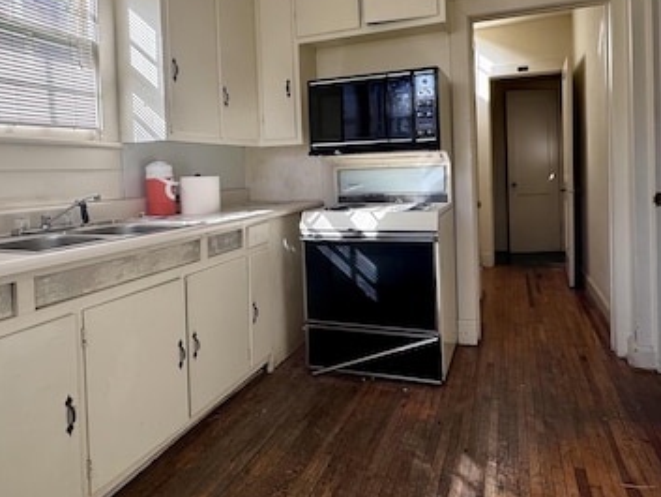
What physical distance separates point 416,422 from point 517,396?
0.57 meters

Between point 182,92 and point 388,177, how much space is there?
142cm

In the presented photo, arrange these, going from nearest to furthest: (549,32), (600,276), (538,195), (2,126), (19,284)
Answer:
(19,284), (2,126), (600,276), (549,32), (538,195)

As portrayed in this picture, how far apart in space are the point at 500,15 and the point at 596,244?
1.97 meters

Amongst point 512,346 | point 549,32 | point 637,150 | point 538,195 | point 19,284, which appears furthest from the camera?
point 538,195

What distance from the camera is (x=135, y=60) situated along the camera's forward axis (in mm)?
2398

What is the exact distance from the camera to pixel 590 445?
7.09ft

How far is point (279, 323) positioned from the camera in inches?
119

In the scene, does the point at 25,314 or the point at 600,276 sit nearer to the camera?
the point at 25,314

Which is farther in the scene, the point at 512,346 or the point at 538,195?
the point at 538,195

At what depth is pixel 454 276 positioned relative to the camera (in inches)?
125

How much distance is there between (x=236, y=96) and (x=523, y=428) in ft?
7.58

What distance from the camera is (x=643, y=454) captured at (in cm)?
209

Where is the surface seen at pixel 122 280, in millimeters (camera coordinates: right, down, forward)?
(-744, 101, 1825)

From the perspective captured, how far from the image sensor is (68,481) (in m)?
1.66

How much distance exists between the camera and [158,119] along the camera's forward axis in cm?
242

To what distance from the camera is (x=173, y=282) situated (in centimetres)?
209

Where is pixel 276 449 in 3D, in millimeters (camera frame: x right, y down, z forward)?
(-225, 796, 2195)

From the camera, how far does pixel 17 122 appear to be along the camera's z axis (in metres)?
2.03

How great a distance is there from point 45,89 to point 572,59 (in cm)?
448

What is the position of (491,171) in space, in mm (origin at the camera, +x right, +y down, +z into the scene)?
(1805, -897, 5678)

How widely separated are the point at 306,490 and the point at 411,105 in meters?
1.89
